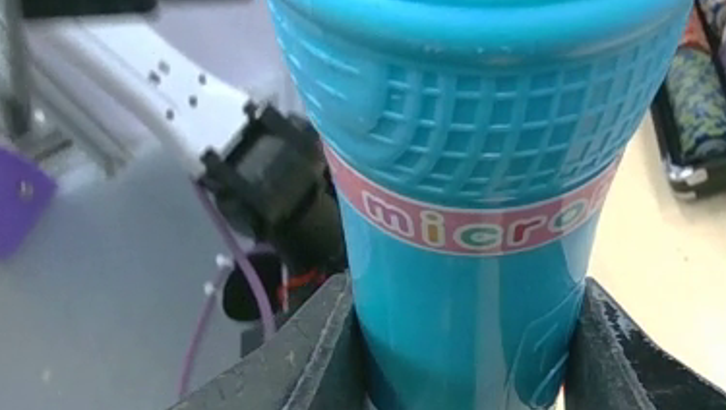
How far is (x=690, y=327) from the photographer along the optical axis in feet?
1.692

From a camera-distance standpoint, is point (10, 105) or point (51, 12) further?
point (51, 12)

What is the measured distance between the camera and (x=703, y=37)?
611mm

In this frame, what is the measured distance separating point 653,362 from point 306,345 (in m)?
0.043

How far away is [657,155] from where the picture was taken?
61.4 cm

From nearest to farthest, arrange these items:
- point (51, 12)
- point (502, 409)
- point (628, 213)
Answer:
point (502, 409) → point (51, 12) → point (628, 213)

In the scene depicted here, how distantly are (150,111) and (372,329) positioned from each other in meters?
0.515

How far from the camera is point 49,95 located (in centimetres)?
93.1

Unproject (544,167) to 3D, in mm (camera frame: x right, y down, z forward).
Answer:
(19, -4, 86)

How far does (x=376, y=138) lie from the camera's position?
85mm

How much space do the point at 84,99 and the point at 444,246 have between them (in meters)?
0.908

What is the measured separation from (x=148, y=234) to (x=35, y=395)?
17.7cm

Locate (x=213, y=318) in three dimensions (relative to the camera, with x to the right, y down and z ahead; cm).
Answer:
(-12.4, 9.6, 74.0)

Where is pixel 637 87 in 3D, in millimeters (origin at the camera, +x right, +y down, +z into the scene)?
(28, -12, 82)

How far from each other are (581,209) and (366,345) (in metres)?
0.041

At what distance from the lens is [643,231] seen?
578 millimetres

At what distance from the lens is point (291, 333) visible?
113 millimetres

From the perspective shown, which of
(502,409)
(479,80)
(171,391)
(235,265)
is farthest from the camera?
(235,265)

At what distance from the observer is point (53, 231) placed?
968 millimetres

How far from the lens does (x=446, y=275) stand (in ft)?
0.335

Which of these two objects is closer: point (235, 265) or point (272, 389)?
point (272, 389)

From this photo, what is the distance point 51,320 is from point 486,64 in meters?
0.855

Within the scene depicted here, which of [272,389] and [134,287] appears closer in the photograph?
[272,389]
